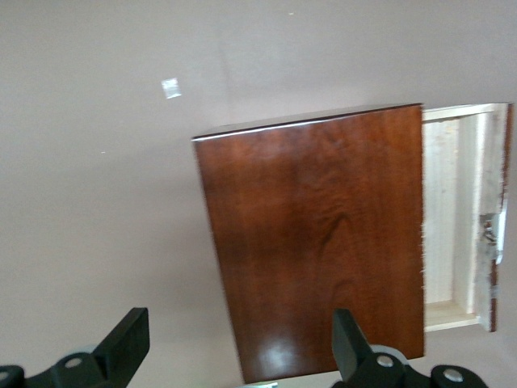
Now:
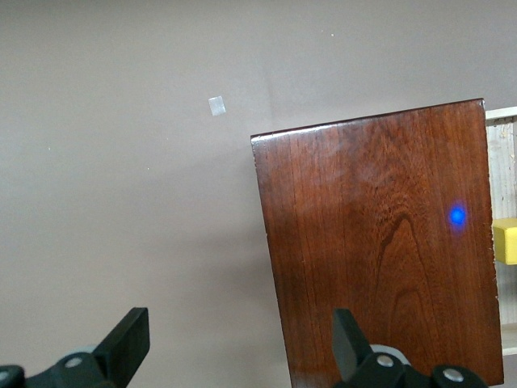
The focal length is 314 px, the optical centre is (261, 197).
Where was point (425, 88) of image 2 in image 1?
[383, 74]
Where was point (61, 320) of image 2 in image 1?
[26, 299]
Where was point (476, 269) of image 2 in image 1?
[407, 263]
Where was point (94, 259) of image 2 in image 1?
[55, 241]
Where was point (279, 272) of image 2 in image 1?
[224, 267]
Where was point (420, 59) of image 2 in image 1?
[380, 43]
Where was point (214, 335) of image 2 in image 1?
[177, 310]
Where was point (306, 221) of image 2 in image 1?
[249, 220]
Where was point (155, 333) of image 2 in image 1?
[121, 309]
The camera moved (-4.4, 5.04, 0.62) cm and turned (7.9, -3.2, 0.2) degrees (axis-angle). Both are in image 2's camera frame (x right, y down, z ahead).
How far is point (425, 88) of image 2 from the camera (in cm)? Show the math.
Same point in image 1: (383, 74)
Lens distortion: small
Corrected for the turn = (383, 74) rotated by (-7.9, 3.2, -0.2) degrees = (397, 119)
Shift in y = 119 - 88 = 31 px
Pixels from centre = 119 - 197 = -78 px
Depth = (focal length * move down - pixels from centre * move ahead) / shift = (314 * 5.04 - (-78) * 0.62) / 31 = (1582.56 - (-48.36)) / 31 = 1630.92 / 31 = 52.6 cm
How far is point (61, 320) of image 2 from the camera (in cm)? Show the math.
Same point in image 1: (26, 299)
Lens distortion: small
Corrected for the turn = (26, 299) rotated by (-7.9, 3.2, -0.2) degrees = (41, 345)
Shift in y = 345 - 320 = 25 px
Pixels from centre = 345 - 197 = 148 px
Depth = (focal length * move down - pixels from centre * move ahead) / shift = (314 * 5.04 - 148 * 0.62) / 25 = (1582.56 - 91.76) / 25 = 1490.8 / 25 = 59.6 cm
